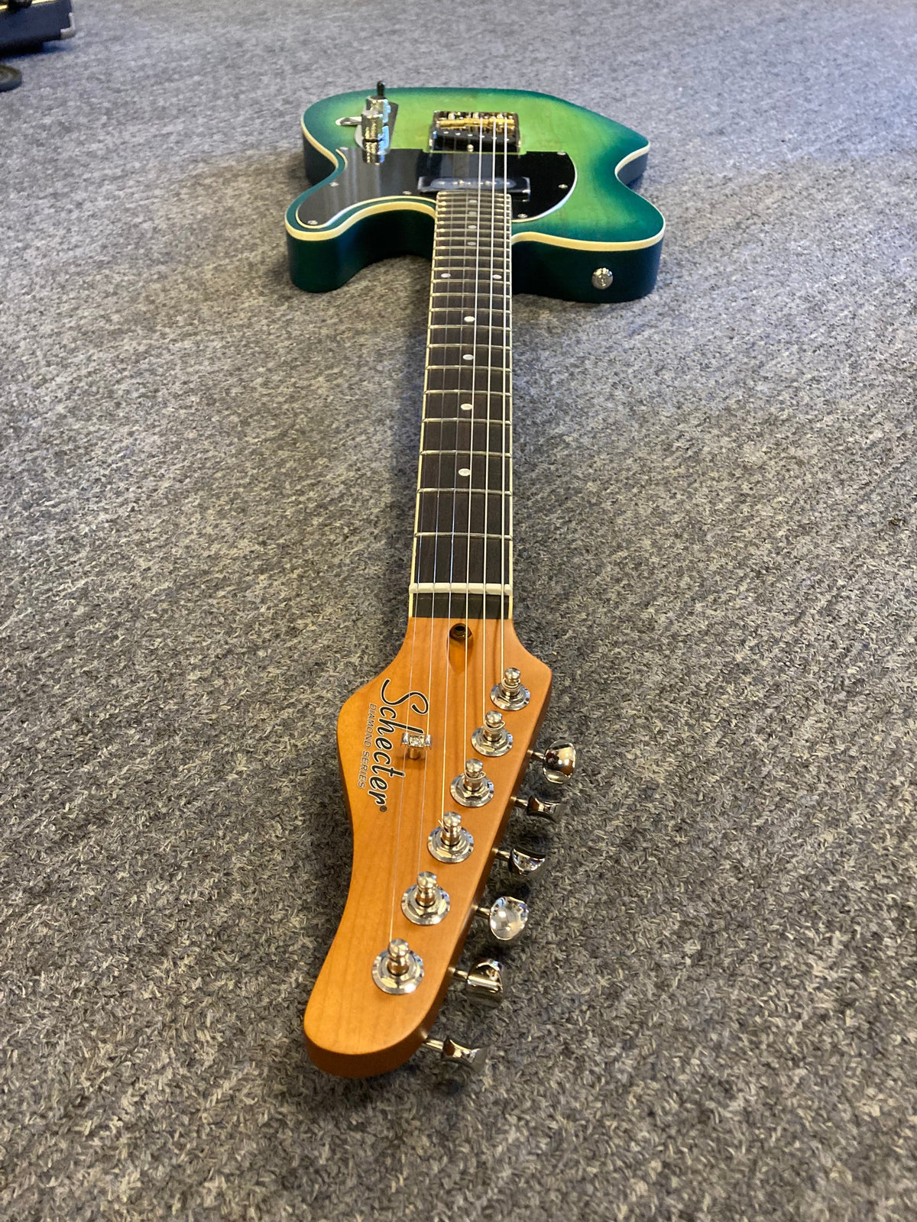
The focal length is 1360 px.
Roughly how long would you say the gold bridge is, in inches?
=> 2.6 inches
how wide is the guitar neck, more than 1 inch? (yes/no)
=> yes
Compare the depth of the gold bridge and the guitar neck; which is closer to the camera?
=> the guitar neck
